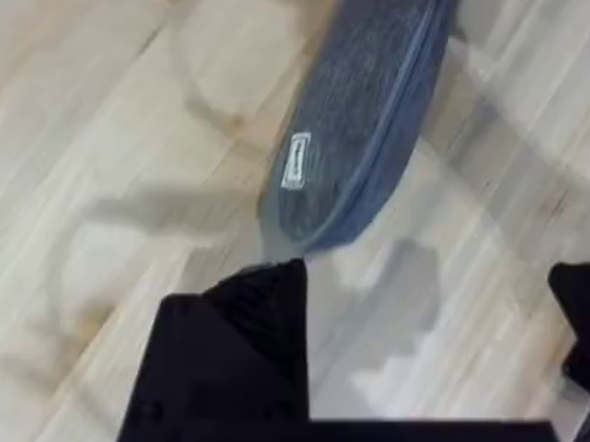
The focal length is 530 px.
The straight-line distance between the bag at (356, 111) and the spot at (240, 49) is 4.7 inches.
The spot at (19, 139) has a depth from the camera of 14.7 inches.
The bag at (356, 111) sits 13.1 inches from the camera.
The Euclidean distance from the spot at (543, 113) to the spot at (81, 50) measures 14.3 inches.
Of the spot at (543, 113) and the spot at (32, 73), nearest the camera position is the spot at (32, 73).
